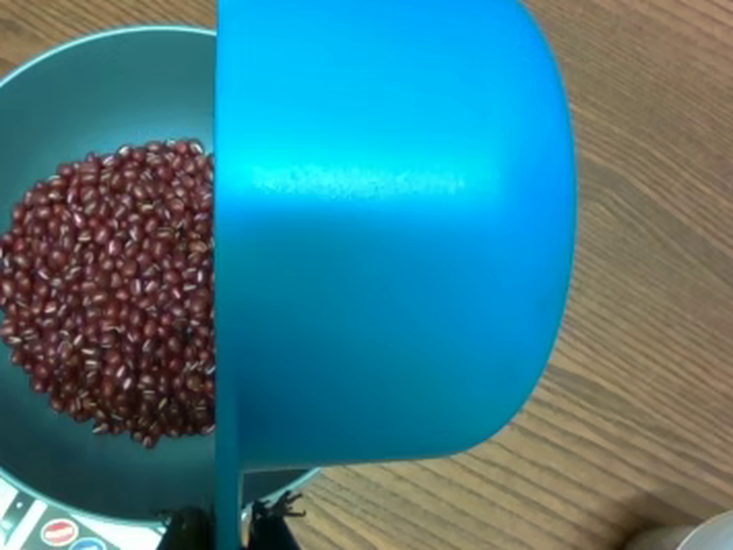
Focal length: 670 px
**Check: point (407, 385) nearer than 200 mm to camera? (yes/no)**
yes

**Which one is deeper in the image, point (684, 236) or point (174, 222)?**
point (684, 236)

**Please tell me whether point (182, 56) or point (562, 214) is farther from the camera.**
point (182, 56)

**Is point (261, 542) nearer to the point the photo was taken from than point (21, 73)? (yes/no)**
yes

